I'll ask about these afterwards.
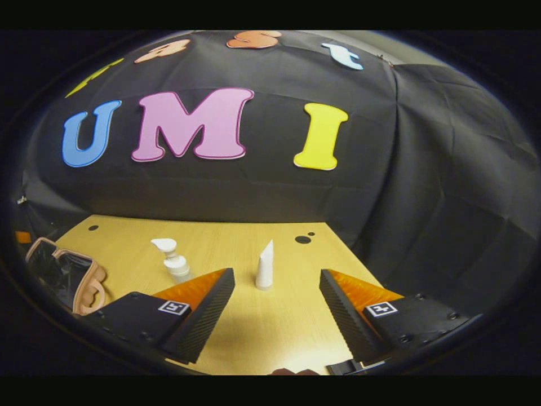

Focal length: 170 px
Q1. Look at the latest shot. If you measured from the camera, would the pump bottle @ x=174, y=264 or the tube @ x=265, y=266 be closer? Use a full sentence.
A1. Of the pump bottle @ x=174, y=264 and the tube @ x=265, y=266, the shallower in depth is the pump bottle.

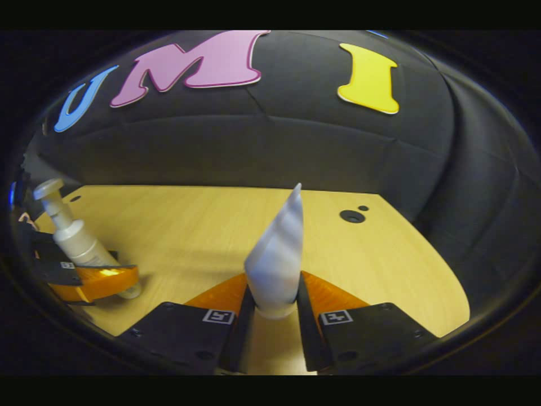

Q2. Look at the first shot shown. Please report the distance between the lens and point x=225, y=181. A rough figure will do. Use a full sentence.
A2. Along the camera's viewing axis, point x=225, y=181 is 537 millimetres out.

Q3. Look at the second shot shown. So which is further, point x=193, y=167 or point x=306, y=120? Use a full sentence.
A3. Between point x=193, y=167 and point x=306, y=120, the one lying at greater depth is point x=193, y=167.

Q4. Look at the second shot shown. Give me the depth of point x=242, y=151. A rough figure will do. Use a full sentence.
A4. Point x=242, y=151 is at a depth of 429 millimetres.

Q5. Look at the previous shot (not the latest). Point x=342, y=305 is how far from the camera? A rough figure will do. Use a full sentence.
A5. The distance from the camera to point x=342, y=305 is 77 millimetres.

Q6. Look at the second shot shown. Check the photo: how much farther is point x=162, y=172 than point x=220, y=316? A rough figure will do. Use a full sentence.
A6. From the viewpoint, point x=162, y=172 is farther than point x=220, y=316 by approximately 409 millimetres.

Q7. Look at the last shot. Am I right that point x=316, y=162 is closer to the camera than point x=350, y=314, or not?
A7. No

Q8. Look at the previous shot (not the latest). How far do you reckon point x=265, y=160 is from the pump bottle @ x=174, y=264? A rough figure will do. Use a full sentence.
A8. From point x=265, y=160 to the pump bottle @ x=174, y=264 it is 412 millimetres.

